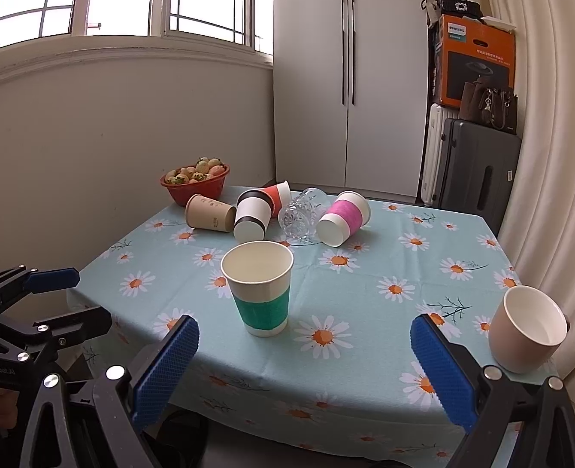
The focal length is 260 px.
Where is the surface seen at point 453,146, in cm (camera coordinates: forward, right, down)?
(100.8, 76.7, -42.2)

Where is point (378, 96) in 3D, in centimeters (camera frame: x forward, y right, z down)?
(141.2, 55.0, -86.5)

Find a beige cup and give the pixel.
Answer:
[526,328]

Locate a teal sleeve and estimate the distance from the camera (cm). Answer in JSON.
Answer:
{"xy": [263, 312], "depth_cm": 26.3}

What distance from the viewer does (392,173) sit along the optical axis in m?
1.62

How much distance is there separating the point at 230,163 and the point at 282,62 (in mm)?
815

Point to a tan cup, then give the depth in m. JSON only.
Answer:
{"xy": [210, 214], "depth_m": 0.487}

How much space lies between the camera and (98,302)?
33.4cm

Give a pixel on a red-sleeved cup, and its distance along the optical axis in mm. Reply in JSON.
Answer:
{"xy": [278, 195], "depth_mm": 522}

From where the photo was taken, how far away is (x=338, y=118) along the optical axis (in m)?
1.57

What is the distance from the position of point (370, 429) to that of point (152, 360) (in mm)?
274

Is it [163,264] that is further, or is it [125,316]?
[163,264]

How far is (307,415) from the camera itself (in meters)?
0.25

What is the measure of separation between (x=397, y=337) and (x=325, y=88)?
5.327 feet

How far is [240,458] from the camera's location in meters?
0.44

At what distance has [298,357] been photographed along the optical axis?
0.26 meters

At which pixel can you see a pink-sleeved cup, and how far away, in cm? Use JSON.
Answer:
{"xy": [343, 218], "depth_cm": 43.2}

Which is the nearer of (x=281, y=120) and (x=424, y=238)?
(x=424, y=238)

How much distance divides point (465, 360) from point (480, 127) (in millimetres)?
1241

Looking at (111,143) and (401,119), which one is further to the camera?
(401,119)

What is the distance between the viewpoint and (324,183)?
182.6 cm

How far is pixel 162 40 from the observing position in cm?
69.9

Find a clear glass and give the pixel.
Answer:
(303, 217)
